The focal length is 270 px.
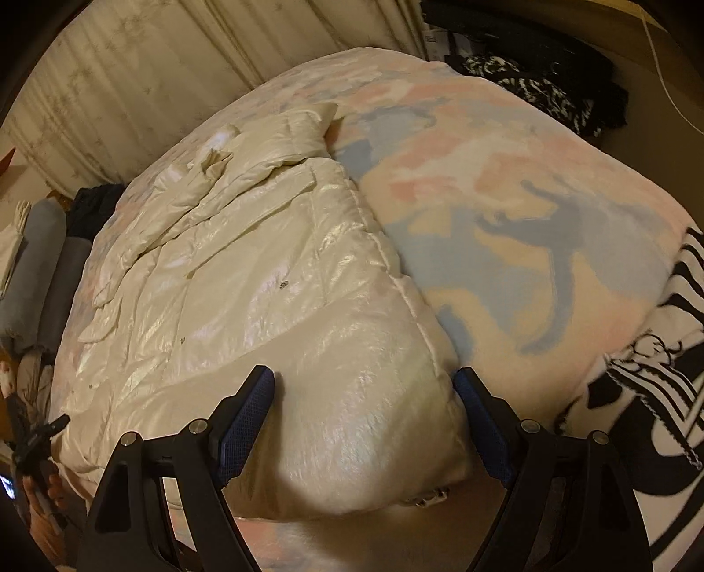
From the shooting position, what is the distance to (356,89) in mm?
575

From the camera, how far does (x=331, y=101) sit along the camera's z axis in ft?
1.873

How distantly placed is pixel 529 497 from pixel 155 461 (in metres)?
0.114

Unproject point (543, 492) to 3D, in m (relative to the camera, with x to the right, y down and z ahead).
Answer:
(0.050, 0.053, 0.045)

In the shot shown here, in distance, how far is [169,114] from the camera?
107.6 centimetres

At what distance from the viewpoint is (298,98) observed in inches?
26.65

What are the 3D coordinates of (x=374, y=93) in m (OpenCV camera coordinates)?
(0.036, -0.490, 0.519)

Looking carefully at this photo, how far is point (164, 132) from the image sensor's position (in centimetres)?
115.4

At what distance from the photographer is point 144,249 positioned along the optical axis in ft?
1.356

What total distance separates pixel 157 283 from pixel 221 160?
0.855ft

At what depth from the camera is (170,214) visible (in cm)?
40.6

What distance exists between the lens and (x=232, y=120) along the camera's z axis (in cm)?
77.5

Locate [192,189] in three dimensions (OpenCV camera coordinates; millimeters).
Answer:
(-309, -198, 401)

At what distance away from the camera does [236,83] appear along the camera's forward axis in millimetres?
1108
